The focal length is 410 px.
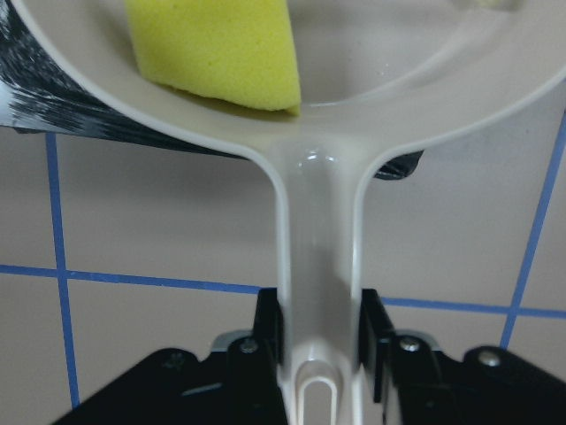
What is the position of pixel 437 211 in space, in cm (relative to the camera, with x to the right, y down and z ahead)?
(14.3, 0.0, 40.1)

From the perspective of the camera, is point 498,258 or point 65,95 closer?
point 65,95

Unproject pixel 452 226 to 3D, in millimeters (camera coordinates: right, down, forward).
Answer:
(159, 14, 405)

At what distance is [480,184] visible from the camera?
1.288 ft

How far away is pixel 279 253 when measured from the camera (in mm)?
143

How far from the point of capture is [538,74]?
5.68 inches

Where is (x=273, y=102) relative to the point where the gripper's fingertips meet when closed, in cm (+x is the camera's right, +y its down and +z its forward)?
(-1.9, -8.7, 2.3)

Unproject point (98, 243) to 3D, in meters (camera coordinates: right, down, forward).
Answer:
(-0.193, 0.033, 0.417)

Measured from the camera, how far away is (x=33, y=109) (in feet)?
0.925

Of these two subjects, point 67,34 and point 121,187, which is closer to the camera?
point 67,34

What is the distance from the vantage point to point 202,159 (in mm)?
390

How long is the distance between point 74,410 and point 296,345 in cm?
7.7

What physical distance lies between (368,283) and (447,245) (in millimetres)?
88

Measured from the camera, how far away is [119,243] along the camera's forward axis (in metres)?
0.416

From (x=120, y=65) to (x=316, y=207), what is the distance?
0.096m

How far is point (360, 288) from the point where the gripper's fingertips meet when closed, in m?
0.025

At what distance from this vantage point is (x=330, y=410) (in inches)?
6.08

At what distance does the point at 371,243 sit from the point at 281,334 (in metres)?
0.286

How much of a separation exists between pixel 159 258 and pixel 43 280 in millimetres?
127

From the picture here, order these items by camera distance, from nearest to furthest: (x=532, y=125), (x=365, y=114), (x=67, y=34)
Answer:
1. (x=67, y=34)
2. (x=365, y=114)
3. (x=532, y=125)

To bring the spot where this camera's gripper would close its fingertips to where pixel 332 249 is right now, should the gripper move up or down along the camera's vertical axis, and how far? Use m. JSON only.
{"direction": "up", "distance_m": 0.026}

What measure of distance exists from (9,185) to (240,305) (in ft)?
0.837

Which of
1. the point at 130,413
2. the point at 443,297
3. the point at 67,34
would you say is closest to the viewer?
the point at 130,413

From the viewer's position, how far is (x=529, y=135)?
37.8cm

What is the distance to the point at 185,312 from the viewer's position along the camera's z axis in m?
0.437

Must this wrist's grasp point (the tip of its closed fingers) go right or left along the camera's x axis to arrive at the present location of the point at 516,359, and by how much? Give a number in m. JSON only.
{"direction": "right", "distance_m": 0.046}

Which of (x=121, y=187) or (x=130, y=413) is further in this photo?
(x=121, y=187)
